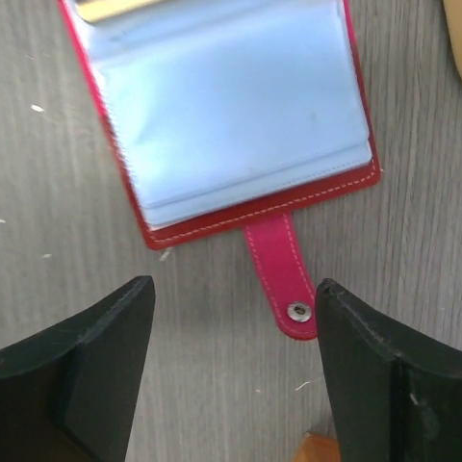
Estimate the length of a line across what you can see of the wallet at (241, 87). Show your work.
Actual span ≈ 9.9 cm
Edge pixels: (104, 126), (356, 55)
Span in pixels = √((356 − 104)² + (126 − 55)²) = 262 px
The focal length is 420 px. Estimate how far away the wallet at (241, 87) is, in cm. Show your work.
Depth = focal length × actual span / span in pixels = 420 × 9.9 / 262 = 15.9 cm
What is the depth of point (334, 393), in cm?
11.7
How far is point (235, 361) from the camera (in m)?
0.199
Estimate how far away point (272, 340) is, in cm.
19.7
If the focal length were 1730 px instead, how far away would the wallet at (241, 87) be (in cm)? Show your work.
Depth = focal length × actual span / span in pixels = 1730 × 9.9 / 262 = 65.4 cm
